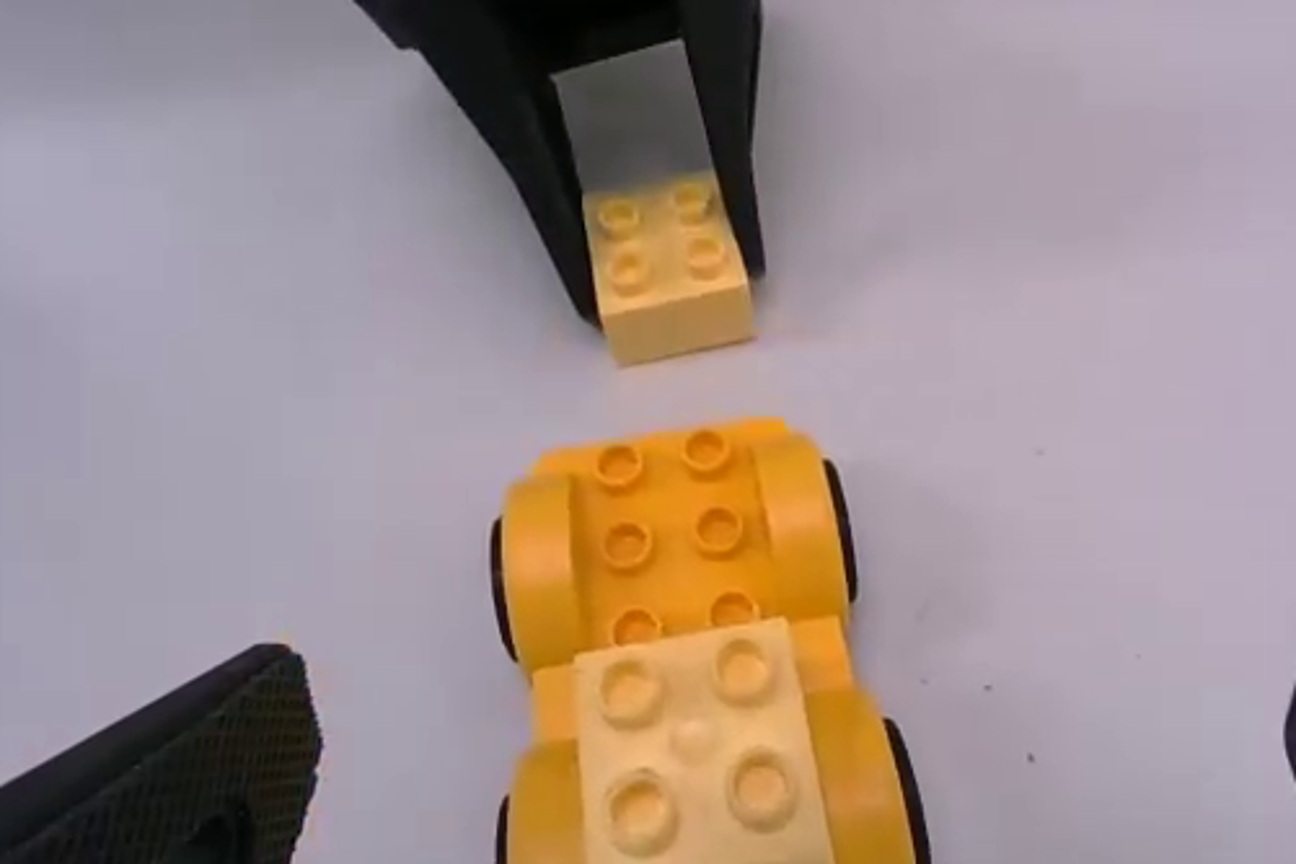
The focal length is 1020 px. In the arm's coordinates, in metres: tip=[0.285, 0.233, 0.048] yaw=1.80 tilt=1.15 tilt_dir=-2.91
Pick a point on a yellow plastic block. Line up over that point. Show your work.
Yellow plastic block: pixel (671, 280)
Where the gripper would land: (801, 829)
Offset right in the image ~ -0.028 m
Offset up in the image ~ 0.112 m
Image right, in the arm's axes = (cos(yaw), sin(yaw)) = (cos(1.80), sin(1.80)) = (-0.227, 0.974)
Image up, in the arm's axes = (-sin(yaw), cos(yaw)) = (-0.974, -0.227)
Move = offset right * image right + offset up * image up = -0.028 * (-0.227, 0.974) + 0.112 * (-0.974, -0.227) = (-0.103, -0.053) m
Goal = tip + move = (0.285, 0.233) + (-0.103, -0.053) = (0.182, 0.180) m
Length of the move = sqrt((-0.103)**2 + (-0.053)**2) = 0.116 m
Lined up to begin with (within 0.02 m)? 0.116 >= 0.02, so no
